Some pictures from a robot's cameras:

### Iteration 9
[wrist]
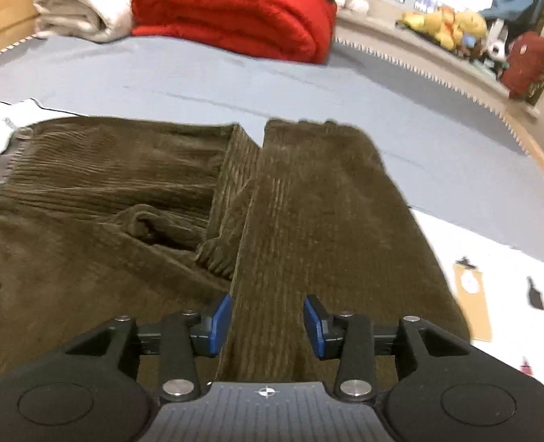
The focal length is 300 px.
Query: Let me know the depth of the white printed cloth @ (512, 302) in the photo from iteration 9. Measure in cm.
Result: 32.5 centimeters
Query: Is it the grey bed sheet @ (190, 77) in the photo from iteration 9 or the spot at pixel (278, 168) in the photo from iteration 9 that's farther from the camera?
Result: the grey bed sheet @ (190, 77) in the photo from iteration 9

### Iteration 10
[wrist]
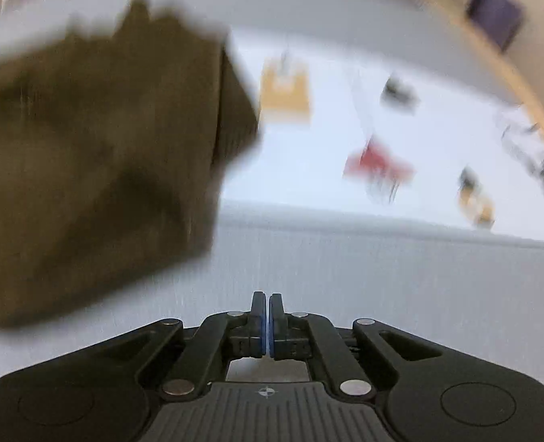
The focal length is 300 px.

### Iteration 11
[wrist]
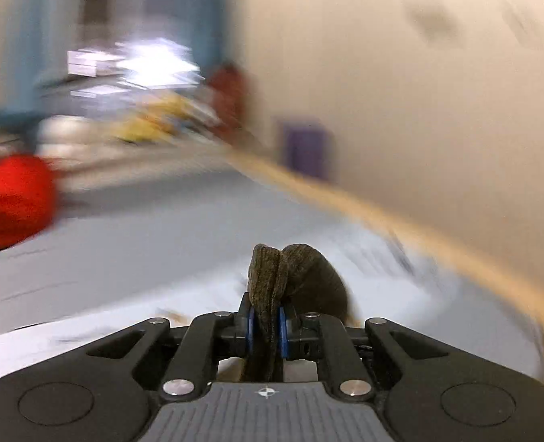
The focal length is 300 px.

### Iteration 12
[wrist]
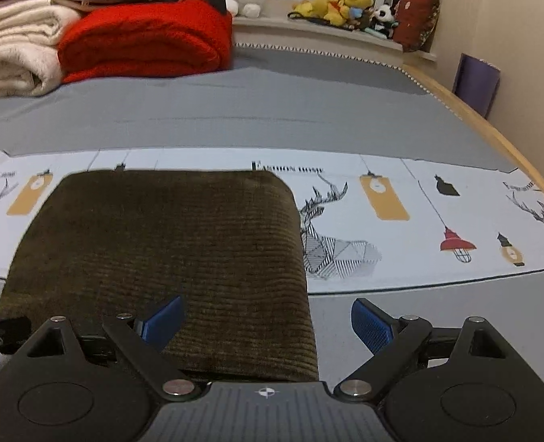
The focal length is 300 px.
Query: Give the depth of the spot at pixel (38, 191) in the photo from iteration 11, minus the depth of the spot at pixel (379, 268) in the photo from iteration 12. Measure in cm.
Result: 35.6 centimeters
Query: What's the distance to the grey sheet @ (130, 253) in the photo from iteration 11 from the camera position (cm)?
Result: 67.1 centimeters
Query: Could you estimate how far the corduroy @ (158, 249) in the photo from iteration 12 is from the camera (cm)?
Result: 28.5 centimeters
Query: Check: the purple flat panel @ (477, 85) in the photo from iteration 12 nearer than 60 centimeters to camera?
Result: no
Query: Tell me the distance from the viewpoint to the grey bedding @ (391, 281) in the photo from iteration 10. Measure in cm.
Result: 24.0 centimeters
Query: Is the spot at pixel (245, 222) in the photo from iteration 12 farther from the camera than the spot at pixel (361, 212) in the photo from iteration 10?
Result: yes
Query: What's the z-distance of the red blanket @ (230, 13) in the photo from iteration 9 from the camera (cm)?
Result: 63.2 centimeters
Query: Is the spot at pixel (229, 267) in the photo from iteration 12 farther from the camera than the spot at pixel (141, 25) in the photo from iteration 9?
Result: no
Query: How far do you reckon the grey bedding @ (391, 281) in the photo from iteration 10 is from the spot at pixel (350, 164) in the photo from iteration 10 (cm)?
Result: 12.7 centimeters
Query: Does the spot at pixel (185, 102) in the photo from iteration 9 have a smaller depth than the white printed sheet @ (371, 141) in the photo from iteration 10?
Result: no
